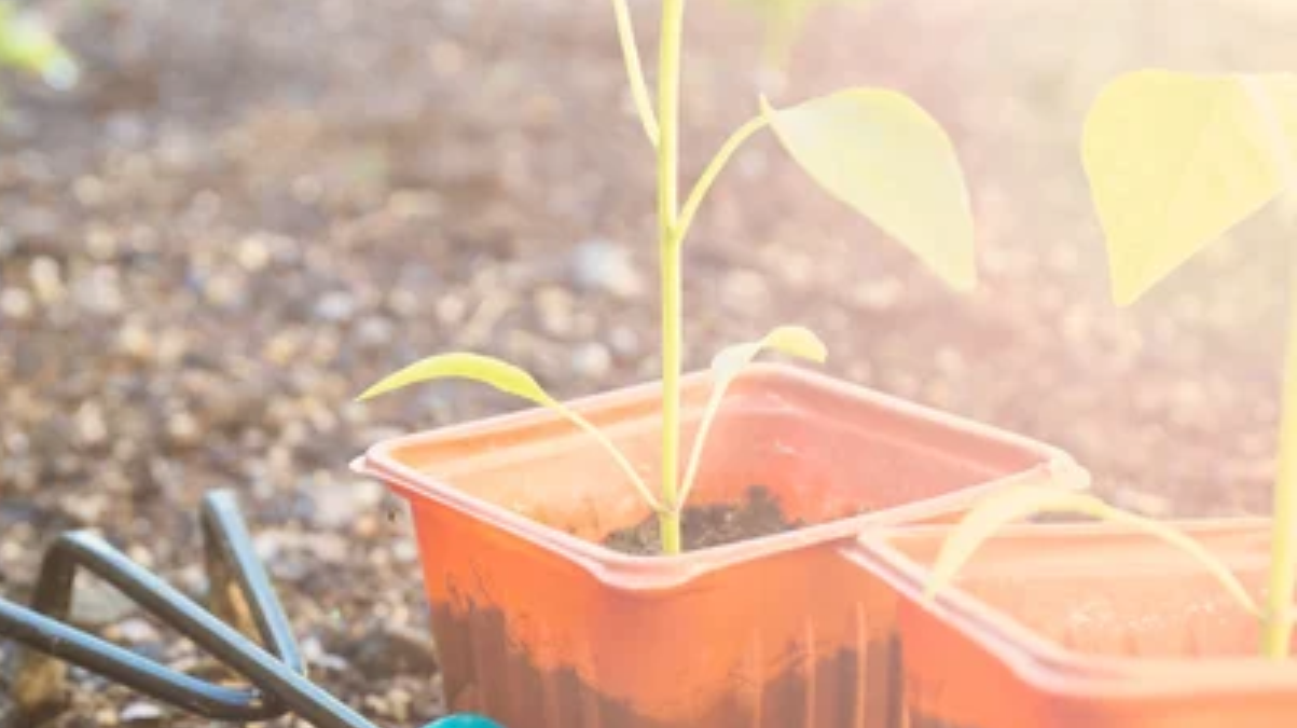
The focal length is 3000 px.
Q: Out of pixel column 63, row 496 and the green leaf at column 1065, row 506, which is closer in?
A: The green leaf at column 1065, row 506 is nearer the lens.
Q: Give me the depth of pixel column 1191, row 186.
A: Depth: 0.371 m.
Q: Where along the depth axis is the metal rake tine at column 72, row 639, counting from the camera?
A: Estimated at 0.473 m.
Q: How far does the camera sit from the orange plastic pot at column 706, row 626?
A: It's about 0.416 m away.
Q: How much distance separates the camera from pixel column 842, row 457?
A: Pixel column 842, row 457 sits about 0.458 m away.
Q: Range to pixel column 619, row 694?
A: About 0.423 m.
